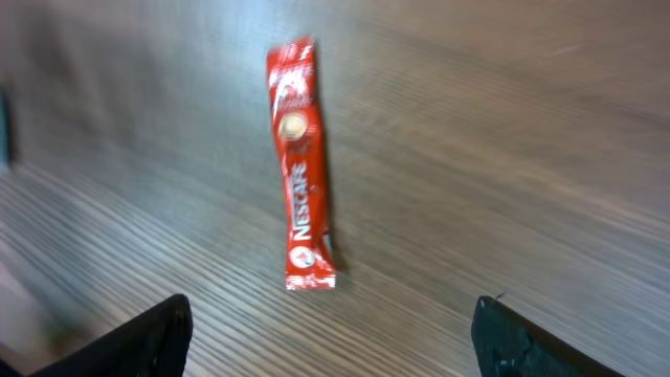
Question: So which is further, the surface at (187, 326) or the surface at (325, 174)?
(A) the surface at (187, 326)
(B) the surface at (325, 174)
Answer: B

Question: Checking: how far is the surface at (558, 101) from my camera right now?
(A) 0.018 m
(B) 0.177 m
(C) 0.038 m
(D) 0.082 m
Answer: B

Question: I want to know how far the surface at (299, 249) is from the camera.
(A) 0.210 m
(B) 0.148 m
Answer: A

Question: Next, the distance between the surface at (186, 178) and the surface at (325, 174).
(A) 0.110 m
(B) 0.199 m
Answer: A

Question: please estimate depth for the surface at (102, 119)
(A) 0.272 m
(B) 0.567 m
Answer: A

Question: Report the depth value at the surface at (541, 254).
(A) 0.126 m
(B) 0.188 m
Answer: B

